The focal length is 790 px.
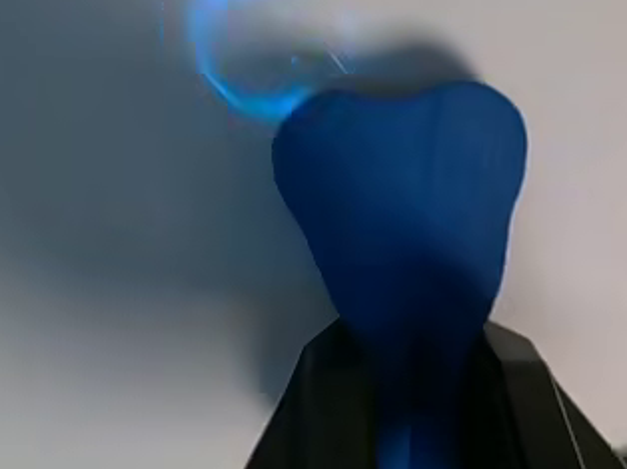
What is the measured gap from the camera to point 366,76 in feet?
0.483

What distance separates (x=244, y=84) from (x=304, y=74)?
0.43 inches

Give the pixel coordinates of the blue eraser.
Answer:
[402, 200]

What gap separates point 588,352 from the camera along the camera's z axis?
16.9 cm

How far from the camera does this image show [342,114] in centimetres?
12.4

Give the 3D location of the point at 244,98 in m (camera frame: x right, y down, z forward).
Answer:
(-0.012, -0.025, 0.149)

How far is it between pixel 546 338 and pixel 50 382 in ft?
0.351

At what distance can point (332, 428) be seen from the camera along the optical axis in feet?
0.309

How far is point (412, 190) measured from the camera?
122 mm

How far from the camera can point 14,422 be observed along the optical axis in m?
0.176

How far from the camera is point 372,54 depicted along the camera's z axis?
146 millimetres

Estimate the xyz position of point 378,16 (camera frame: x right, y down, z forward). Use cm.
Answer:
(1.2, -3.9, 14.3)

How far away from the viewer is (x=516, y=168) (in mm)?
126

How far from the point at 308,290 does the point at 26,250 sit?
0.184 ft
